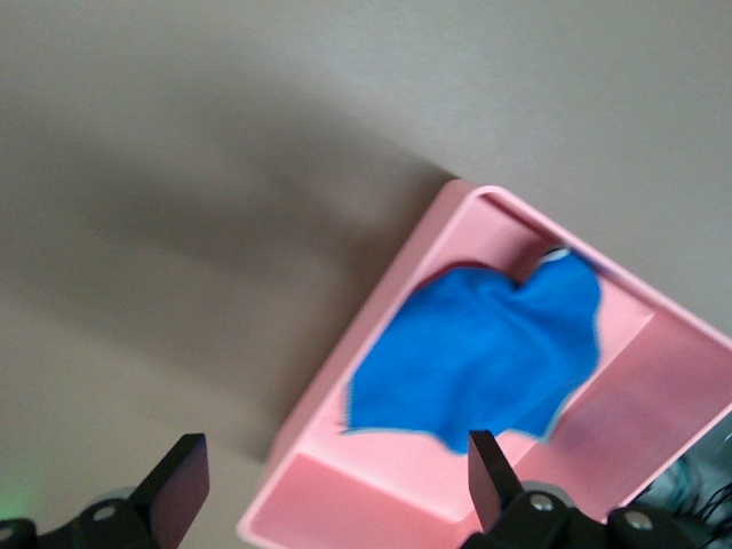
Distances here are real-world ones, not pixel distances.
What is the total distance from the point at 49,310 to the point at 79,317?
25mm

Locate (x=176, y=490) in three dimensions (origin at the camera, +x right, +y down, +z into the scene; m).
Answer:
(-0.055, 0.061, 0.125)

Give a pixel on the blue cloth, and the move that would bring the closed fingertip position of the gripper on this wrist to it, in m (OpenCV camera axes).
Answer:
[479, 356], offset (0.107, 0.009, 0.218)

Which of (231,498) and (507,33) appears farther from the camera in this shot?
(231,498)

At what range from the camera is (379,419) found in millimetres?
415

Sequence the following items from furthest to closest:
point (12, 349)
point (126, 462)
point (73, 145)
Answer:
point (126, 462) → point (12, 349) → point (73, 145)

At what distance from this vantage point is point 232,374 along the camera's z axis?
0.406m

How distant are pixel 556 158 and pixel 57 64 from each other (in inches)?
14.65

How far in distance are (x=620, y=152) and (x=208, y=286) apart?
347mm

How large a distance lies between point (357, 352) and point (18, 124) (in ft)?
0.996

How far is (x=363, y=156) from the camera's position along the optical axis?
0.337 m

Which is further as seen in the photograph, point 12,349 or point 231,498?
point 231,498

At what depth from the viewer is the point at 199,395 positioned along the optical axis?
0.414 metres

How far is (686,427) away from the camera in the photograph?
317 mm

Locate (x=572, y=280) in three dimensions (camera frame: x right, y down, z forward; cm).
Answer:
(15.5, 0.3, 33.5)

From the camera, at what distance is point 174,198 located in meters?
0.347

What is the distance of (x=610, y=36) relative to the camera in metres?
0.308

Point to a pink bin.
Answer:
(378,297)

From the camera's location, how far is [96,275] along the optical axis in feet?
1.214
